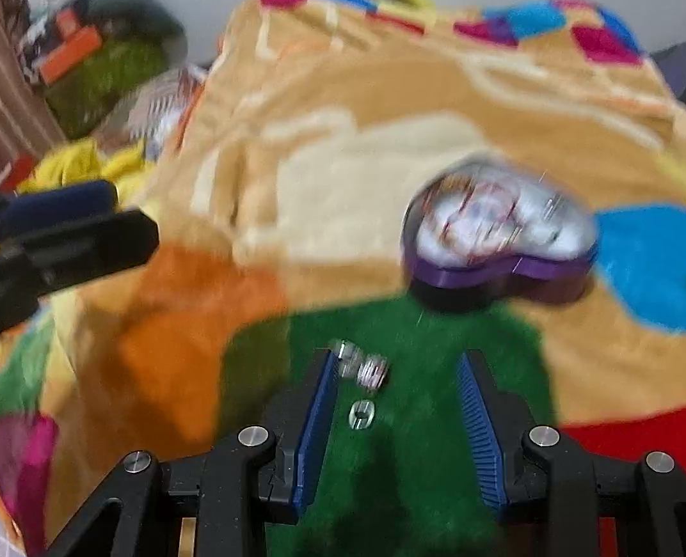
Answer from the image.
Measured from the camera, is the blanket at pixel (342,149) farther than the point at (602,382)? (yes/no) yes
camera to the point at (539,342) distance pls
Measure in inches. 6.1
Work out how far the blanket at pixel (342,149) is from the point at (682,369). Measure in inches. 10.7
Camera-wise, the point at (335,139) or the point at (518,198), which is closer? point at (518,198)
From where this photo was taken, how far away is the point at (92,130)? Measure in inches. 54.7
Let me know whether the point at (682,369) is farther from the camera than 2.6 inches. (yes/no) yes
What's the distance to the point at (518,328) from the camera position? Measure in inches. 6.5
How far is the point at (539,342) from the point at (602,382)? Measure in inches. 1.4
